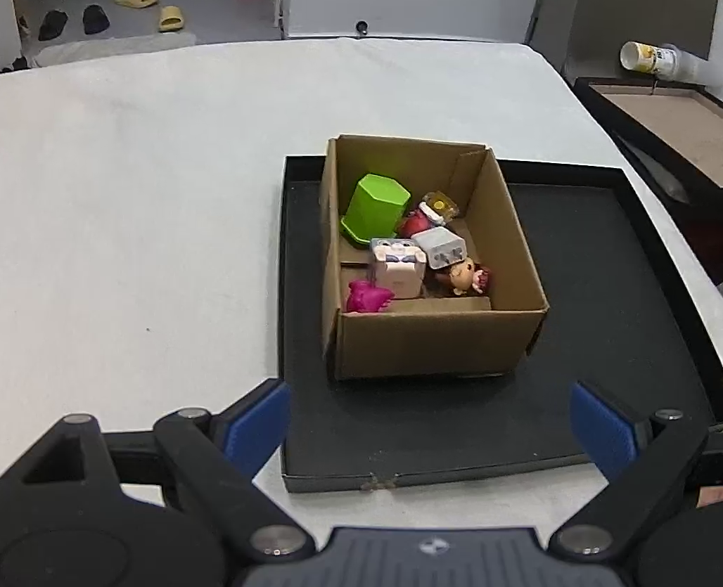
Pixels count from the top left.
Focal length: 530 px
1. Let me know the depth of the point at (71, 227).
52.7 cm
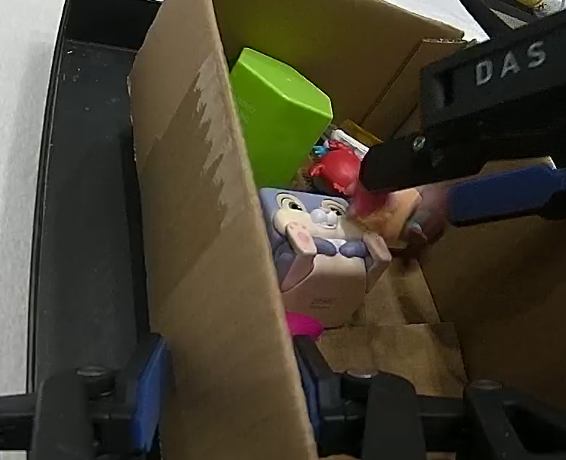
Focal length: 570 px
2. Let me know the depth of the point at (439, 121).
13.4 cm
